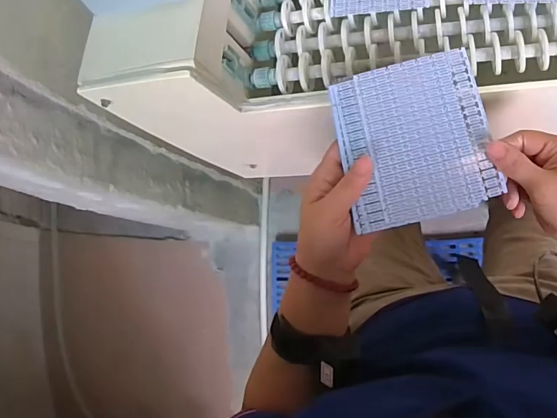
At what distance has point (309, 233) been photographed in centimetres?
36.5

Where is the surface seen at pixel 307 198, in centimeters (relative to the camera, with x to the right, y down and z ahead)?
(2.4, -0.9, 36.3)

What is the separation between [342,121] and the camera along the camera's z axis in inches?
14.41

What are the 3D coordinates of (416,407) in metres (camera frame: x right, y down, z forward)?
(0.076, 0.129, 0.250)

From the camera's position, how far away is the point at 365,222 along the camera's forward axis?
355mm

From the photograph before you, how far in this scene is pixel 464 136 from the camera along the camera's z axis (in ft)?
1.070

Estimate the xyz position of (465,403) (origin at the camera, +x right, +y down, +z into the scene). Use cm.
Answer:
(10.7, 13.1, 24.7)

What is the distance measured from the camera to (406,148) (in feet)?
1.126

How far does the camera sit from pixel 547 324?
1.077 feet

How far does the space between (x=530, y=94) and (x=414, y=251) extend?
1.065 ft

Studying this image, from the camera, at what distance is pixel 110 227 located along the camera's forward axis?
4.800ft

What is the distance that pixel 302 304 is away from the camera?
1.270 feet

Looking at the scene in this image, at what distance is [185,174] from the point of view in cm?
102.7
